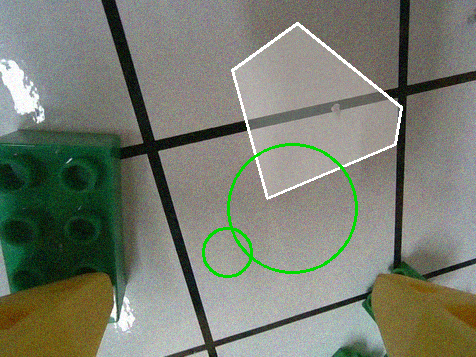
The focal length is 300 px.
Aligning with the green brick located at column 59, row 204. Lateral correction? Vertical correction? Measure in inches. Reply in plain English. 2.1 in left and 1.0 in up to line up with the green brick located at column 59, row 204.
